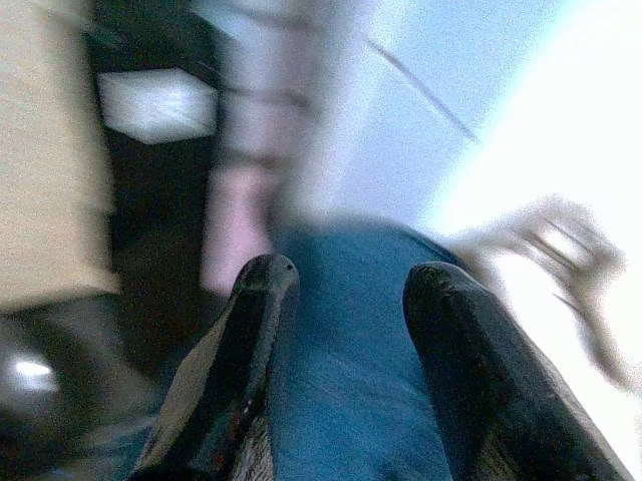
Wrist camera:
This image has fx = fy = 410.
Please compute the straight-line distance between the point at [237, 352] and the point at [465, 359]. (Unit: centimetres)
3.7cm

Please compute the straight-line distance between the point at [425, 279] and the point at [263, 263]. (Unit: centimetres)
3.6cm

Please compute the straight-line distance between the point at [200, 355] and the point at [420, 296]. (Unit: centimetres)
5.1cm

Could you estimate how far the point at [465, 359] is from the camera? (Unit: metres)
0.066m

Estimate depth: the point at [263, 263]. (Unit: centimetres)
8.9cm

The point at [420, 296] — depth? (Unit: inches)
3.6in

